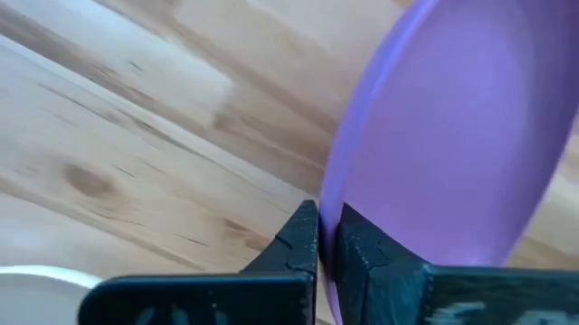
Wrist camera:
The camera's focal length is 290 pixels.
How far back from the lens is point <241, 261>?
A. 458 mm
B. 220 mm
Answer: B. 220 mm
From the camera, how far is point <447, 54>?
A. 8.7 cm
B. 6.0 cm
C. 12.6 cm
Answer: C. 12.6 cm
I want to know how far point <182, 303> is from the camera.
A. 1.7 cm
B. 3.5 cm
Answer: B. 3.5 cm
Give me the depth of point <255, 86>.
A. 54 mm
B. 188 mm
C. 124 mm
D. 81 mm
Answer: B. 188 mm
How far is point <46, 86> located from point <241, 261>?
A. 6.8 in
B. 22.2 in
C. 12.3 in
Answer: A. 6.8 in
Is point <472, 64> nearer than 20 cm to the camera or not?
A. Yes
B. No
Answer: A. Yes
